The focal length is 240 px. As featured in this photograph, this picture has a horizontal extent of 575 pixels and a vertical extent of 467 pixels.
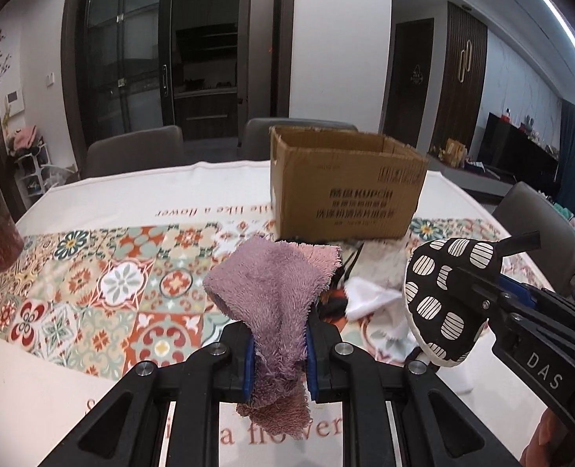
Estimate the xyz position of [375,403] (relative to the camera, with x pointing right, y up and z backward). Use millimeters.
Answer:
(24, -44, -49)

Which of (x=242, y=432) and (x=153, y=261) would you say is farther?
(x=153, y=261)

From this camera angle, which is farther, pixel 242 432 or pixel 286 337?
pixel 242 432

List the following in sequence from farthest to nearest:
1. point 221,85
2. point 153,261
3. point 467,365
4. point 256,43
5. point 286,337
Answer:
point 221,85 → point 256,43 → point 153,261 → point 467,365 → point 286,337

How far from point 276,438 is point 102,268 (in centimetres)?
35.4

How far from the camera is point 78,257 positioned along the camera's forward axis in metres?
0.316

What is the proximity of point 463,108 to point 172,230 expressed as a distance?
3044mm

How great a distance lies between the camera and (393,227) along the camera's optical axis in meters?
0.384

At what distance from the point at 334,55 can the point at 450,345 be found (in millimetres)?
1476

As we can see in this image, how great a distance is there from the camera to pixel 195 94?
8.890ft

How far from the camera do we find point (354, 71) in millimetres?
1157

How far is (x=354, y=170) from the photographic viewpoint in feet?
1.019

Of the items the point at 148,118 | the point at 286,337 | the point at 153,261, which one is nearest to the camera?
the point at 286,337

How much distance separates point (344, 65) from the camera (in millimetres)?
1131

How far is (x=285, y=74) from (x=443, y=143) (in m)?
2.074

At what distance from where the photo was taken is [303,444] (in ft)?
0.514

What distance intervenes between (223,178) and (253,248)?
48.9 cm

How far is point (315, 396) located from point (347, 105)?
152.5 cm

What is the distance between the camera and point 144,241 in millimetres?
366

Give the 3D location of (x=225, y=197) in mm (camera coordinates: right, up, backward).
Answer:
(-130, 76, -493)

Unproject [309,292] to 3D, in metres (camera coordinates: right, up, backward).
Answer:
(0.010, -0.026, -0.103)

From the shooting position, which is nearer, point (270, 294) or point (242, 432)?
point (270, 294)

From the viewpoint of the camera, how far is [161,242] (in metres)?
0.367
